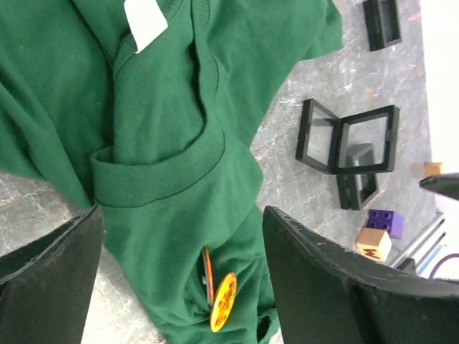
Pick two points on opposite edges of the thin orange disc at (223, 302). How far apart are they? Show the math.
Real size ≈ 4.3 cm
Edge pixels: (216, 331), (231, 272)
Apparent size = √((231 − 216)² + (331 − 272)²) = 61 px
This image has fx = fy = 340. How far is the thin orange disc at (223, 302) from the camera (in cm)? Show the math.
Depth = focal length × real size ÷ apparent size = 340 × 4.3 ÷ 61 = 24.0 cm
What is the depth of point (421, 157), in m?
0.62
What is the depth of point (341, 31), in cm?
40.4
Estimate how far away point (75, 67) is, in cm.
19.6
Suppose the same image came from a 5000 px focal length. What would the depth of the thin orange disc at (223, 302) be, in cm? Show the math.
Depth = focal length × real size ÷ apparent size = 5000 × 4.3 ÷ 61 = 352.5 cm
